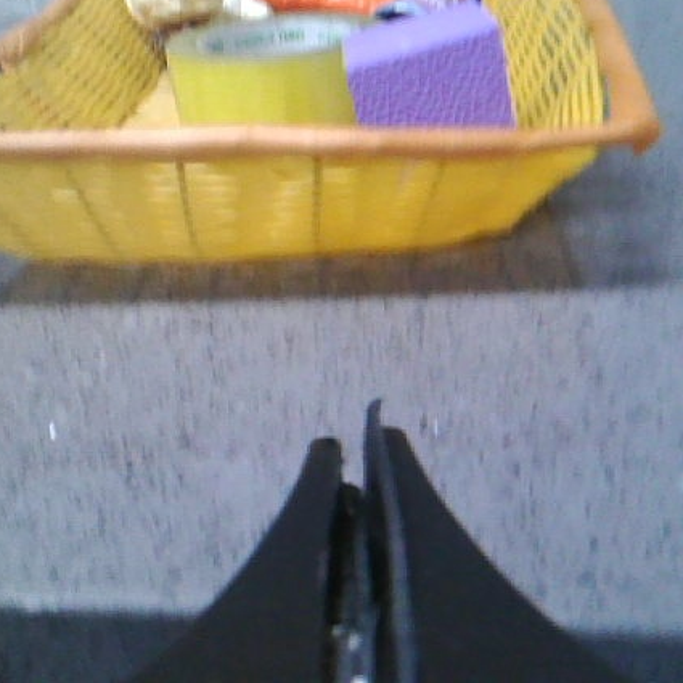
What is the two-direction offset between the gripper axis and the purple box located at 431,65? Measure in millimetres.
right by 27 millimetres, up by 42 millimetres

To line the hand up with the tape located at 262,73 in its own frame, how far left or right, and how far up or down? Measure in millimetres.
left by 41 millimetres, up by 34 millimetres

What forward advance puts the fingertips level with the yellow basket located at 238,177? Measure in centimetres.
about 17 centimetres

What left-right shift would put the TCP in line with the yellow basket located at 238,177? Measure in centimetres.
left by 4 centimetres

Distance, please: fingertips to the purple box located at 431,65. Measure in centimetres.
about 21 centimetres

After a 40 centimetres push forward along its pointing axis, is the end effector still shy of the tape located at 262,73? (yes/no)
no

